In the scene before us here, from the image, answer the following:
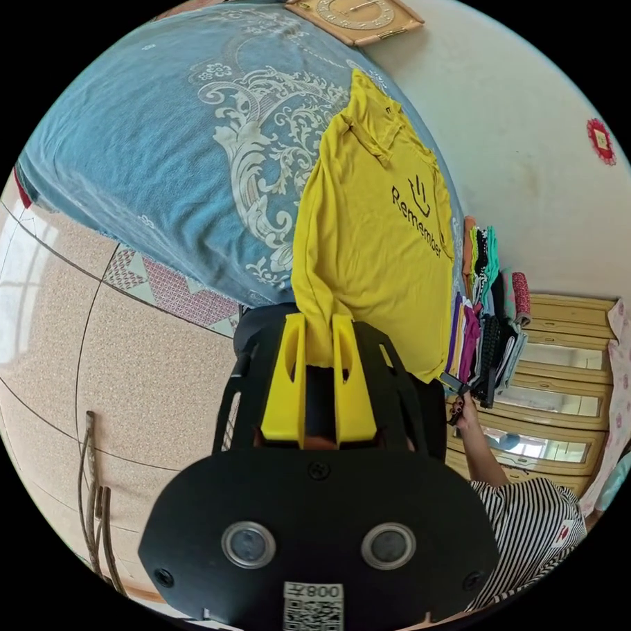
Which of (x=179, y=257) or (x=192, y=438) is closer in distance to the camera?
(x=179, y=257)

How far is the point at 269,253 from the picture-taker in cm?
23.3

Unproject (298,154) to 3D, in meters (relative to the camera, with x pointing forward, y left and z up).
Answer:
(0.229, 0.026, 0.238)

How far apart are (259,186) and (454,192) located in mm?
1315

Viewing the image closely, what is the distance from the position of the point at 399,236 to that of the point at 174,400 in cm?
98.8

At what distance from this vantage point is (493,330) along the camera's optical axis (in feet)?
3.363

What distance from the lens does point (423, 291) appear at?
1.675 ft

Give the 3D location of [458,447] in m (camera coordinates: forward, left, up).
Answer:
(1.310, -1.399, -1.282)

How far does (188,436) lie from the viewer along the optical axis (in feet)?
2.217

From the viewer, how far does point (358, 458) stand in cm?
4.8

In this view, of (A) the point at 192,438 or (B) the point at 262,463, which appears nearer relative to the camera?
(B) the point at 262,463

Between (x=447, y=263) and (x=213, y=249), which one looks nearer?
(x=213, y=249)

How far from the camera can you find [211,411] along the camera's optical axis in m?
0.755

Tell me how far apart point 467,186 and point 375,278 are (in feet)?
4.250

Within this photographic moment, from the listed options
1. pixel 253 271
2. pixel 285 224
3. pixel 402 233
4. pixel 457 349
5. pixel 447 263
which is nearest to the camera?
pixel 285 224

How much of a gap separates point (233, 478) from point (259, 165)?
28.0 cm

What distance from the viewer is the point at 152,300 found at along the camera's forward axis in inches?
23.25

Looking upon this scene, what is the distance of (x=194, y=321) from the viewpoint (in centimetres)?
70.6

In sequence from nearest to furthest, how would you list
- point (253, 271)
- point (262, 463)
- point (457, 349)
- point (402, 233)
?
point (262, 463) → point (253, 271) → point (402, 233) → point (457, 349)

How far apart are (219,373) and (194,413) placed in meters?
0.223

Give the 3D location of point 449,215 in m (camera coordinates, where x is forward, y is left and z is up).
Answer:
(0.696, -0.609, 0.466)

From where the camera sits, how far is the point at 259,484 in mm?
41

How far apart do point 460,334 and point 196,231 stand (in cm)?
105.4
